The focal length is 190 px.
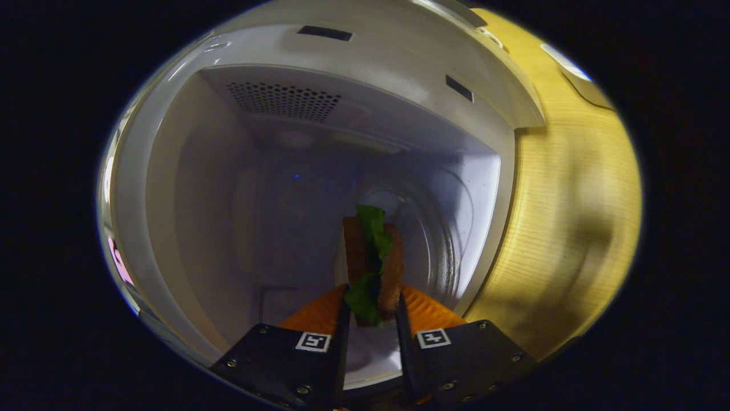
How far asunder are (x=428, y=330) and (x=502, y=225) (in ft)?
0.389

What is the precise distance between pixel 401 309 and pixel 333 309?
1.52 inches

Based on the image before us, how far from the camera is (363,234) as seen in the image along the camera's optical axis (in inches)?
4.70

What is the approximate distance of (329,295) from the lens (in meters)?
0.105

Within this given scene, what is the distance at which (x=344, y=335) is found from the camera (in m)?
0.063

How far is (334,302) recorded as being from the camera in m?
0.096

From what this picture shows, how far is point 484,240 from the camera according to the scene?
11.7cm

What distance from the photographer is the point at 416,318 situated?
0.074 m

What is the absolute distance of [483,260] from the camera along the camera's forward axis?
0.123 m

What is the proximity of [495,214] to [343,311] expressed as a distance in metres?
0.131

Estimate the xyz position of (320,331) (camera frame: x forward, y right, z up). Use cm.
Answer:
(6.3, -2.1, -6.4)

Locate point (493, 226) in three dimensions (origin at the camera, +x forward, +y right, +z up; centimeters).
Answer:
(11.7, 10.0, -1.6)

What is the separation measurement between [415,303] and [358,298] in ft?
0.115

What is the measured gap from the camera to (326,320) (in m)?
0.074
